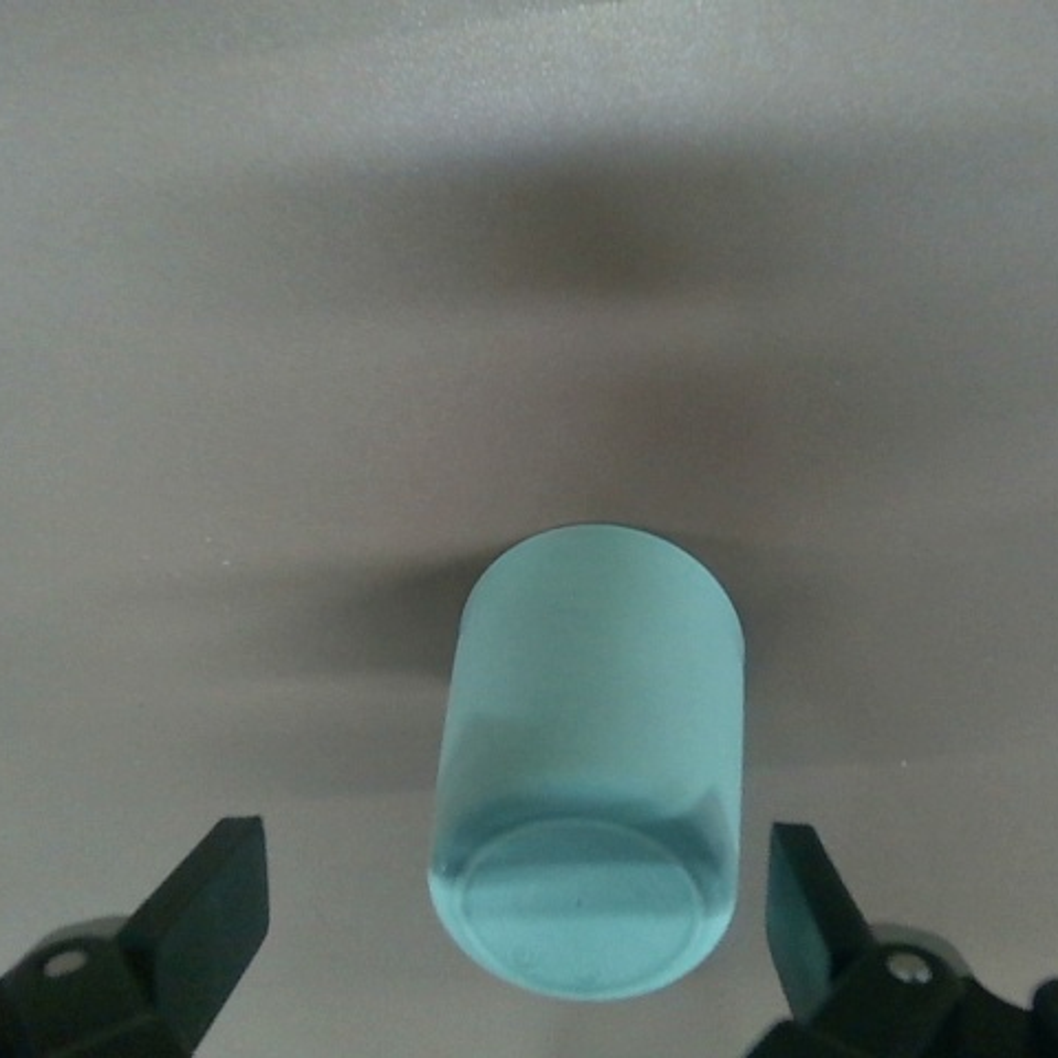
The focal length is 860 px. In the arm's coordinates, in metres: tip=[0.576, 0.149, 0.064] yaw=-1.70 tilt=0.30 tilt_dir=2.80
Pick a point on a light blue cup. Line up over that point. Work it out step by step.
Light blue cup: pixel (585, 858)
Going straight down, the gripper lands at: (526, 842)
Gap right in the picture ≈ 0.012 m
Gap up in the picture ≈ 0.010 m
Picture right, in the arm's axes = (cos(yaw), sin(yaw)) = (cos(-1.70), sin(-1.70)) = (-0.129, -0.992)
Picture up, in the arm's axes = (-sin(yaw), cos(yaw)) = (0.992, -0.129)
Move = gap right × picture right + gap up × picture up = 0.012 × (-0.129, -0.992) + 0.010 × (0.992, -0.129) = (0.008, -0.013) m
Target = tip + move = (0.576, 0.149) + (0.008, -0.013) = (0.584, 0.136) m
Distance to move = √(0.008² + (-0.013)²) = 0.015 m
Lined up already (within 0.02 m)? 0.015 < 0.02, so yes
